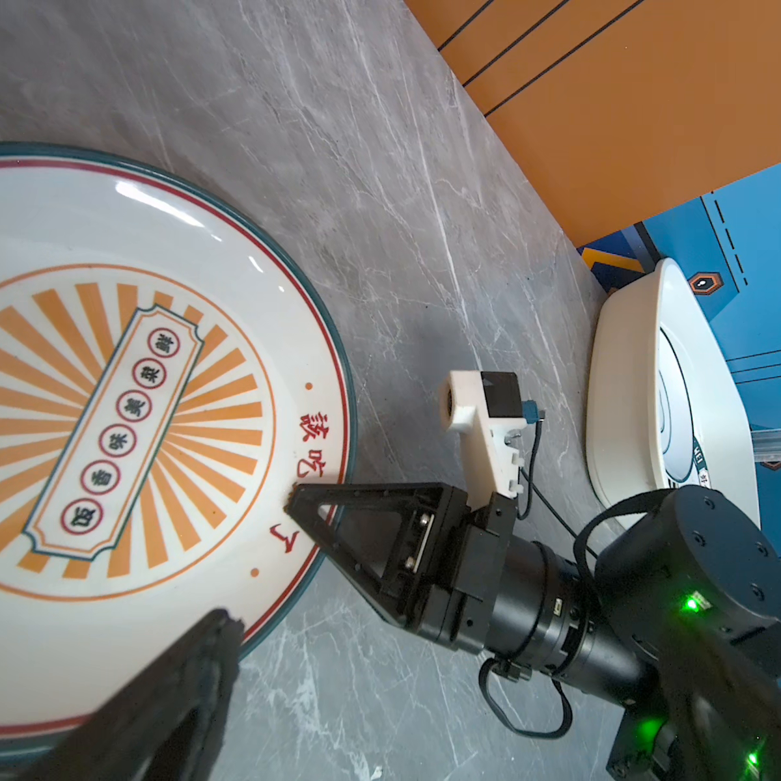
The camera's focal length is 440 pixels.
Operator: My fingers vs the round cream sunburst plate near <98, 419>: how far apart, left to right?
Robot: Left by 0.143 m.
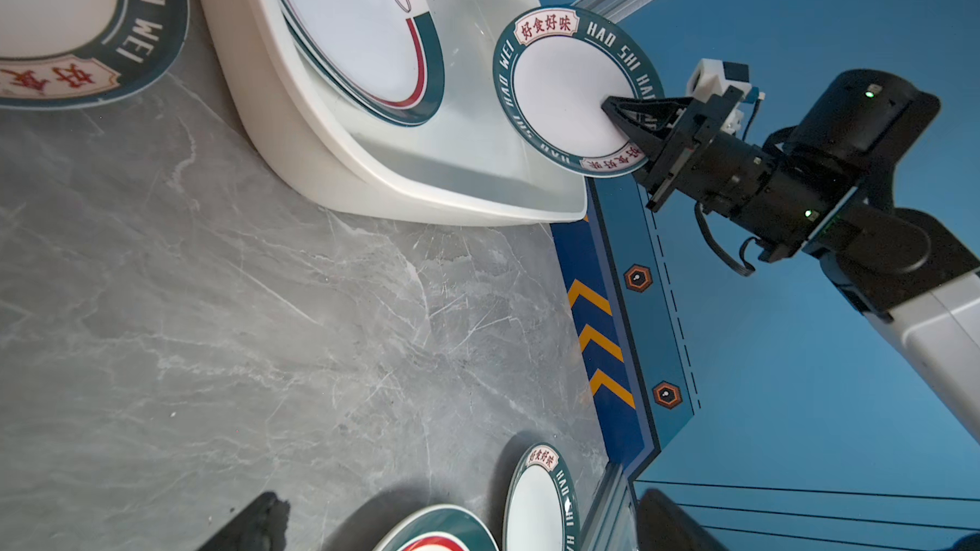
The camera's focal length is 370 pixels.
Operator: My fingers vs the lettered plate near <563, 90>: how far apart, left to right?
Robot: Right by 0.106 m.
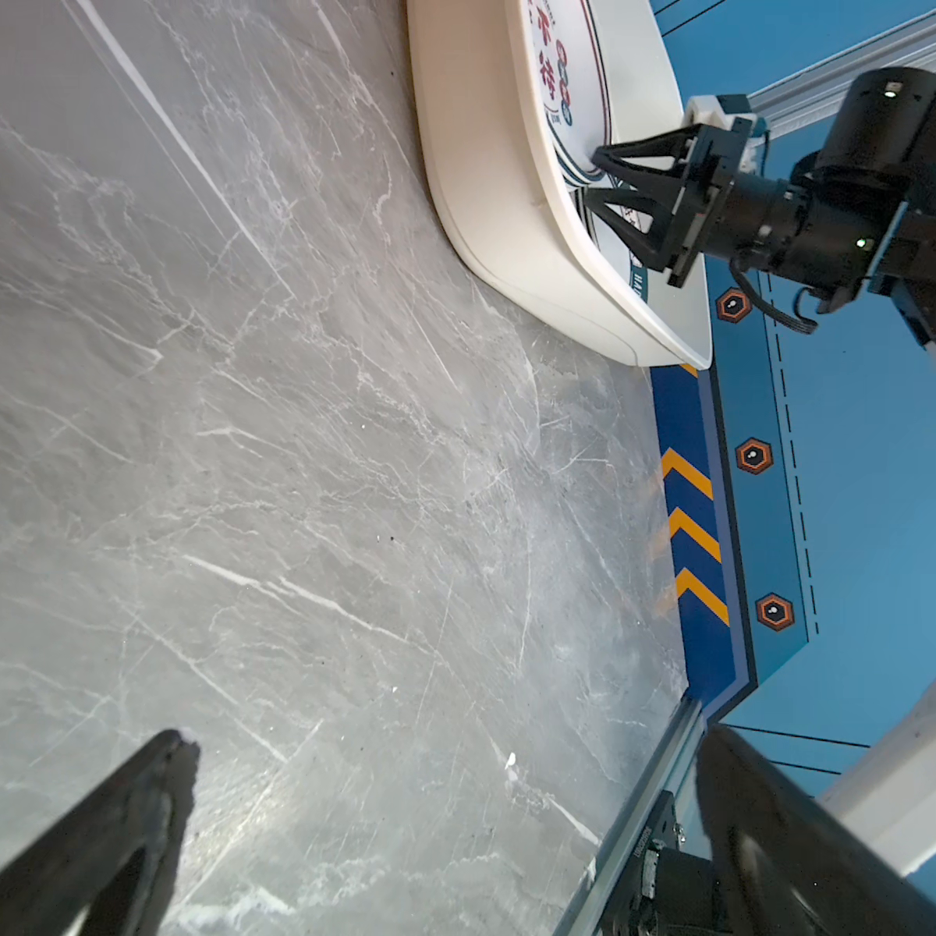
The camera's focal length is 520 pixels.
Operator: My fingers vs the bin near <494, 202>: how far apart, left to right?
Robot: Right by 0.031 m.
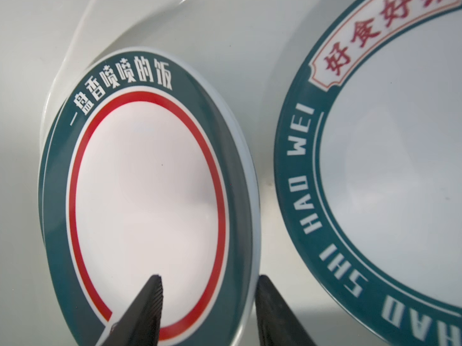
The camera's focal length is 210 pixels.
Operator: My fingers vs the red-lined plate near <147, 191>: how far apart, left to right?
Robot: Left by 0.042 m.
